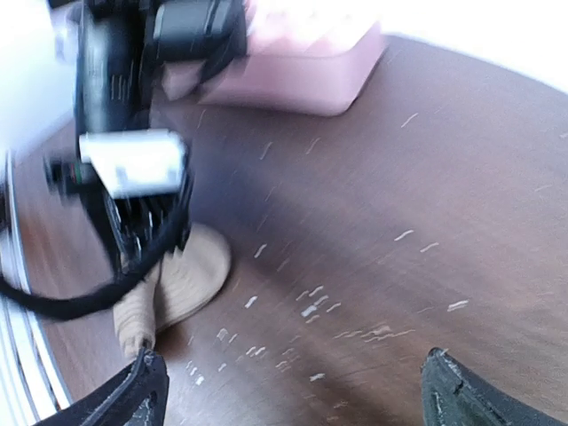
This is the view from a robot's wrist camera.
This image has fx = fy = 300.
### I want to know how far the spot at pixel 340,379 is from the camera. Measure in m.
About 0.159 metres.

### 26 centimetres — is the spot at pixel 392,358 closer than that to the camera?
Yes.

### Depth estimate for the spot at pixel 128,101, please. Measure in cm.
About 16.6 centimetres.

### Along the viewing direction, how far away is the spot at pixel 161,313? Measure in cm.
About 20.0 centimetres.

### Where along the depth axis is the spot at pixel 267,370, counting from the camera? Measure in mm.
About 170 millimetres.

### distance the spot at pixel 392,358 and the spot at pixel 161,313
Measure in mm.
About 162 millimetres.

